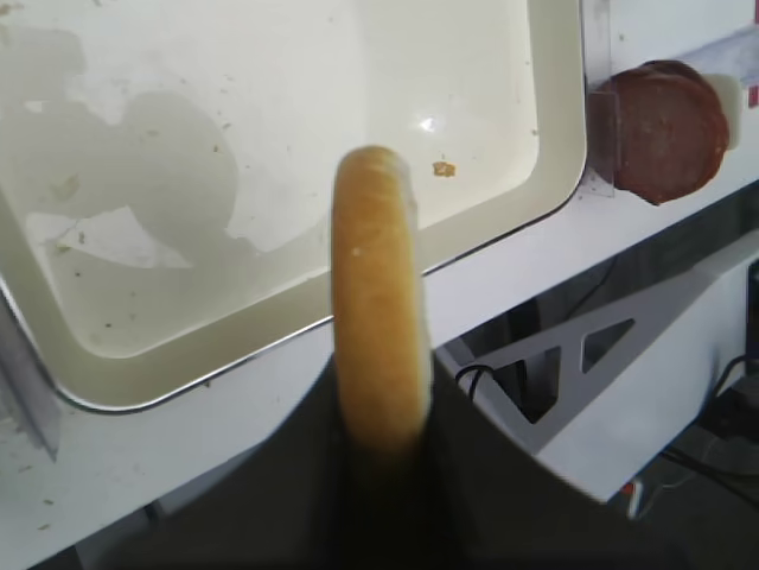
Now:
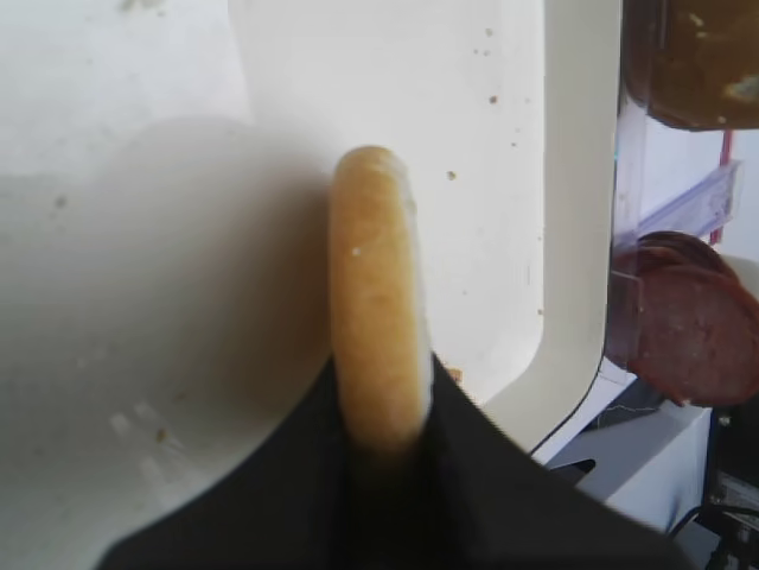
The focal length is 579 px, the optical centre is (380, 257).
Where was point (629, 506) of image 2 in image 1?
[667, 361]
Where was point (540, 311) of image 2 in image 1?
[534, 132]
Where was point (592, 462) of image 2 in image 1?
[631, 321]
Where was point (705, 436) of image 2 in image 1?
[742, 293]
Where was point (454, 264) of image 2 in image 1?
[441, 69]
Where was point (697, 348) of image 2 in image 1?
[663, 145]
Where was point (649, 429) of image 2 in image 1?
[684, 285]
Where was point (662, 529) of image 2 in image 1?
[706, 390]
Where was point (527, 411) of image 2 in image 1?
[517, 208]
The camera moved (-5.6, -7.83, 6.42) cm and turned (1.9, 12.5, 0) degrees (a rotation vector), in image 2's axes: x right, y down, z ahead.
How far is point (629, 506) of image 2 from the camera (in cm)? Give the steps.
In image 1: (667, 361)
Lens distortion: small
Without the rotation = (667, 361) rotated by (-1.9, -12.5, 0) degrees = (524, 372)
Parallax in y = 372 − 506 = -134 px
Pixels from centre = 372 − 257 = 115 px
Depth = (focal length × move down − pixels from centre × move ahead) ÷ parallax = (579 × (-7.83) − 115 × 6.42) ÷ (-134) = (-4533.57 − 738.3) ÷ (-134) = -5271.87 ÷ (-134) = 39.3 cm
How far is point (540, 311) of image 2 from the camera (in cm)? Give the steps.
In image 1: (534, 132)
Lens distortion: small
Without the rotation = (534, 132) rotated by (-1.9, -12.5, 0) degrees = (404, 156)
Parallax in y = 156 − 311 = -155 px
Pixels from centre = 156 − 257 = -101 px
Depth = (focal length × move down − pixels from centre × move ahead) ÷ parallax = (579 × (-7.83) − (-101) × 6.42) ÷ (-155) = (-4533.57 − (-648.42)) ÷ (-155) = -3885.15 ÷ (-155) = 25.1 cm
